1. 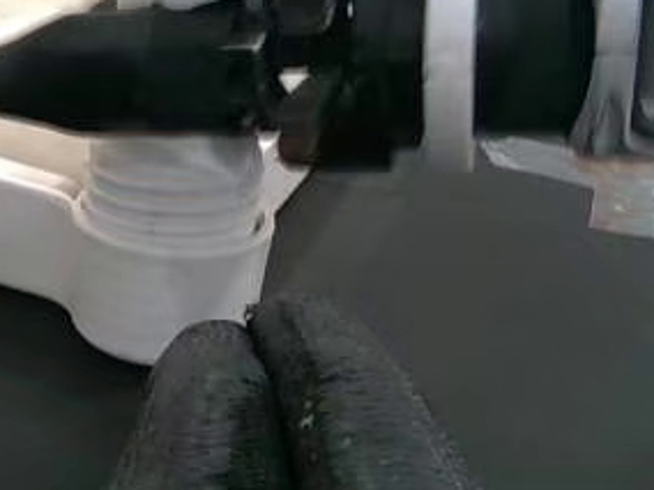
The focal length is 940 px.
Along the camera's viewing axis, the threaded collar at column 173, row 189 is twenty-four centimetres out.
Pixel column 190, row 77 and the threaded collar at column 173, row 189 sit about four centimetres from each other.
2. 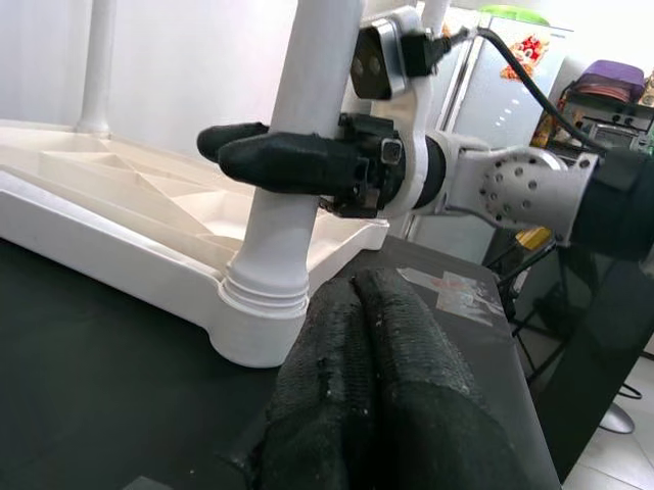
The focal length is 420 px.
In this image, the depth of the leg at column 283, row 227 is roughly twenty-three centimetres.
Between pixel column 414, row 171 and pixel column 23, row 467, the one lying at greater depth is pixel column 414, row 171.
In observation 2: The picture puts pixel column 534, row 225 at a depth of twenty-seven centimetres.
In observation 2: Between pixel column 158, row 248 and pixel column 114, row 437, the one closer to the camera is pixel column 114, row 437.
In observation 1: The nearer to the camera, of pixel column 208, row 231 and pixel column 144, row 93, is pixel column 144, row 93.
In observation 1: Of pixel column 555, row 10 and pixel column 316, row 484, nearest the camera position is pixel column 316, row 484.
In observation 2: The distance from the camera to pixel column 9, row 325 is twenty-three centimetres.
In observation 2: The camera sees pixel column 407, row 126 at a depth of twenty-four centimetres.
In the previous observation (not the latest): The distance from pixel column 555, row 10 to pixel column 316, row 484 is seventeen centimetres.
